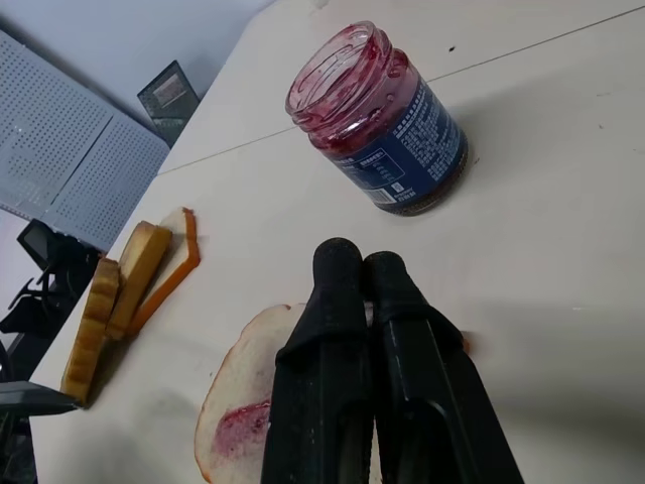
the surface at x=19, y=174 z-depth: 129.8 centimeters
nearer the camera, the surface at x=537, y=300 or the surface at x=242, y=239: the surface at x=537, y=300
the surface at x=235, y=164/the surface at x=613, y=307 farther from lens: the surface at x=235, y=164
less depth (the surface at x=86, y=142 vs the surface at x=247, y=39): the surface at x=247, y=39
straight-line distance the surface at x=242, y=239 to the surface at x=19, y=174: 134.6 centimeters
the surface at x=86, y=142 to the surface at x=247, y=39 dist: 94.8 centimeters
